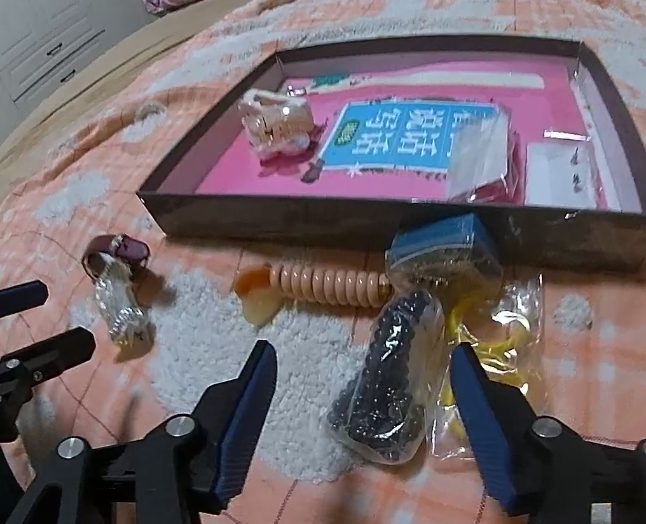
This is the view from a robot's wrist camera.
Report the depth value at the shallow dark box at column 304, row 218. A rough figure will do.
20 centimetres
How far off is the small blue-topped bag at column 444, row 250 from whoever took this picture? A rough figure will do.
15 centimetres
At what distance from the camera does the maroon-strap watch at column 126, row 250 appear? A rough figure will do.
22 centimetres
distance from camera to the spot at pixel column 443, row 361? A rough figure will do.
16 centimetres
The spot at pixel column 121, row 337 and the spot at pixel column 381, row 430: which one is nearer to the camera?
the spot at pixel column 381, row 430
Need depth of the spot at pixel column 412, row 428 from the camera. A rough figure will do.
14 centimetres
